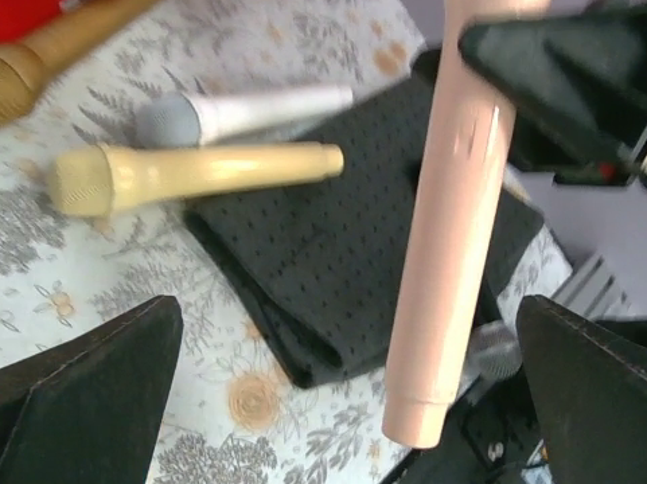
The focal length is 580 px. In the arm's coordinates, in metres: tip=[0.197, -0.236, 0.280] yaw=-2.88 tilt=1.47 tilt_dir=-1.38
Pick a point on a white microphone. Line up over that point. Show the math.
White microphone: at (184, 120)
Going straight down, the gripper lands at: (75, 461)
Offset right in the picture ≈ 0.005 m
Offset up in the picture ≈ 0.230 m
Picture right, in the arm's axes = (cos(yaw), sin(yaw)) = (cos(-2.88), sin(-2.88)) = (-0.966, -0.259)
Picture up, in the arm's axes = (-sin(yaw), cos(yaw)) = (0.259, -0.966)
Move = offset right · picture right + offset up · picture up = 0.005 · (-0.966, -0.259) + 0.230 · (0.259, -0.966) = (0.055, -0.223) m
Goal = tip + move = (0.197, -0.236) + (0.055, -0.223) = (0.252, -0.459) m
Length of the move = √(0.055² + (-0.223)²) = 0.230 m
Lined up already (within 0.02 m)? 0.230 ≥ 0.02, so no
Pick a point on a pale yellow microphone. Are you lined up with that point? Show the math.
Pale yellow microphone: at (106, 180)
Going straight down, the gripper lands at: (75, 461)
Offset right in the picture ≈ -0.034 m, after correcting for the viewing angle (in raw pixels, the point is right of the landing spot)
Offset up in the picture ≈ 0.157 m
Picture right, in the arm's axes = (cos(yaw), sin(yaw)) = (cos(-2.88), sin(-2.88)) = (-0.966, -0.259)
Picture up, in the arm's axes = (-sin(yaw), cos(yaw)) = (0.259, -0.966)
Move = offset right · picture right + offset up · picture up = -0.034 · (-0.966, -0.259) + 0.157 · (0.259, -0.966) = (0.074, -0.143) m
Goal = tip + move = (0.197, -0.236) + (0.074, -0.143) = (0.271, -0.379) m
Length of the move = √(0.074² + (-0.143)²) = 0.161 m
Lined up (within 0.02 m)? 0.161 ≥ 0.02, so no
